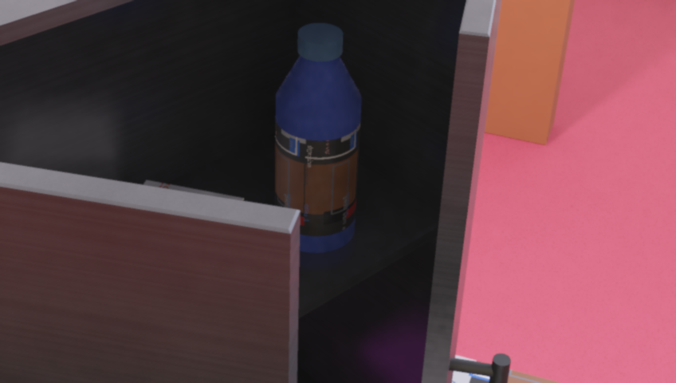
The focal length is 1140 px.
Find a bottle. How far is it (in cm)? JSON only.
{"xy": [319, 140], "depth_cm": 77.3}
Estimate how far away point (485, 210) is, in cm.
238.2
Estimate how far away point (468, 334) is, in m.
2.069
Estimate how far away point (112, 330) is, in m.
0.446
